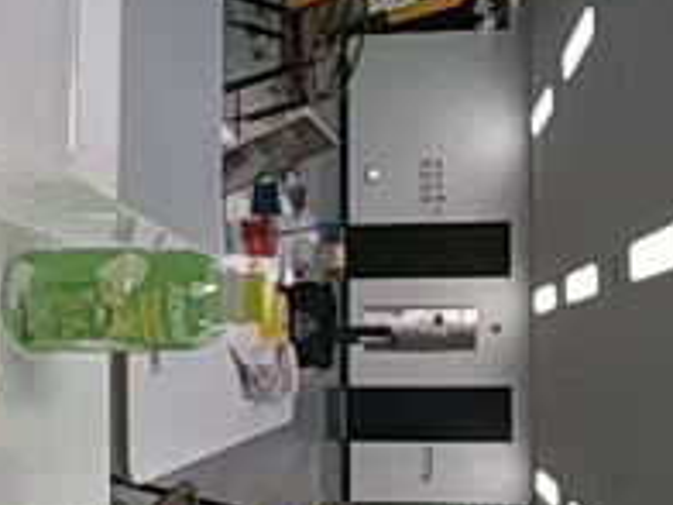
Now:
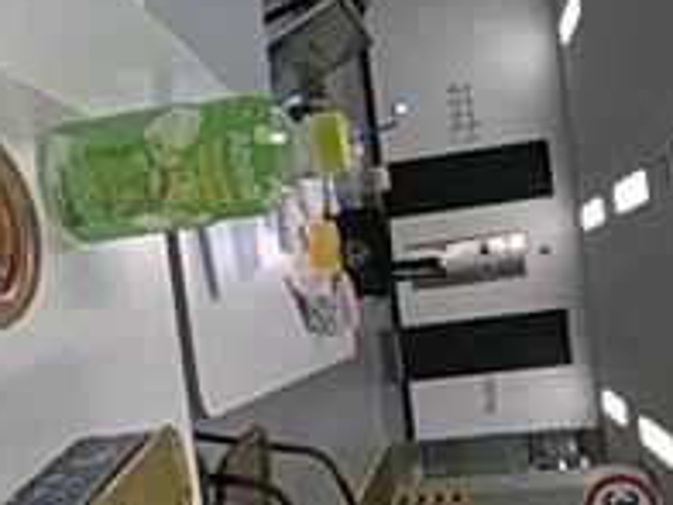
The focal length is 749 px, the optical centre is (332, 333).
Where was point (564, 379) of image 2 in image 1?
[503, 456]
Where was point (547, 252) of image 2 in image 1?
[498, 330]
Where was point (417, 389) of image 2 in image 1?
[357, 450]
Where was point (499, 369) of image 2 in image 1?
[440, 438]
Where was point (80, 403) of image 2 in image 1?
[12, 498]
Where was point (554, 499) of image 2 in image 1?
out of view
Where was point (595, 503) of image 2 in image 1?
out of view
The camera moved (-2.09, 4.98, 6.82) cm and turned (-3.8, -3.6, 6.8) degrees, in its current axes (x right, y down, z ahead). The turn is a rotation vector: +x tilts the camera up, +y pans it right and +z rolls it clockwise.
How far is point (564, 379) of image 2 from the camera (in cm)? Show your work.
Match in image 1: (503, 456)
Lens distortion: small
Without the rotation = (503, 456) rotated by (3.8, 3.6, -6.8) degrees = (562, 383)
Shift in y = 383 - 379 = 4 px, too small to triangulate
Depth by eye ~ 741.5 cm
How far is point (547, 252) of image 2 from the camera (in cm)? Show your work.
Match in image 1: (498, 330)
Lens distortion: small
Without the rotation = (498, 330) rotated by (3.8, 3.6, -6.8) degrees = (544, 257)
Shift in y = 257 - 252 = 5 px, too small to triangulate
Depth by eye ~ 741.8 cm
